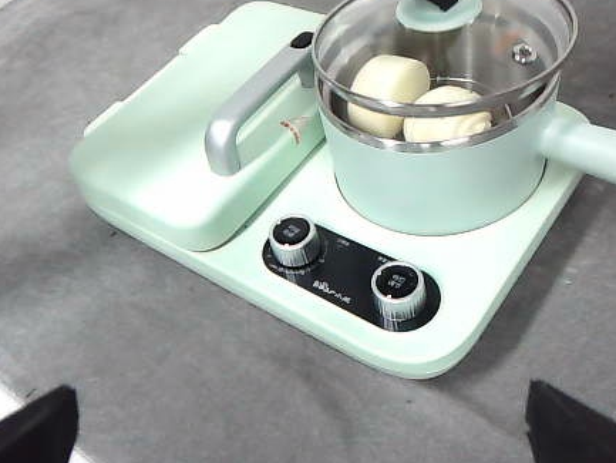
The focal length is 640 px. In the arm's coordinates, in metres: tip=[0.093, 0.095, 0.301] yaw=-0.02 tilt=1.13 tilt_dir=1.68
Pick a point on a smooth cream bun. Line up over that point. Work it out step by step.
Smooth cream bun: pixel (389, 90)
Where the gripper would land: below the image
Gap right in the image ≈ 0.022 m
Gap up in the image ≈ 0.314 m
Image right, in the arm's axes = (cos(yaw), sin(yaw)) = (cos(-0.02), sin(-0.02)) = (1.000, -0.020)
Image up, in the arm's axes = (-sin(yaw), cos(yaw)) = (0.020, 1.000)
Move = gap right * image right + gap up * image up = 0.022 * (1.000, -0.020) + 0.314 * (0.020, 1.000) = (0.028, 0.314) m
New position = tip + move = (0.093, 0.095) + (0.028, 0.314) = (0.121, 0.409) m
Length of the move = sqrt(0.028^2 + 0.314^2) = 0.315 m
Lined up already (within 0.02 m)? 0.315 >= 0.02, so no
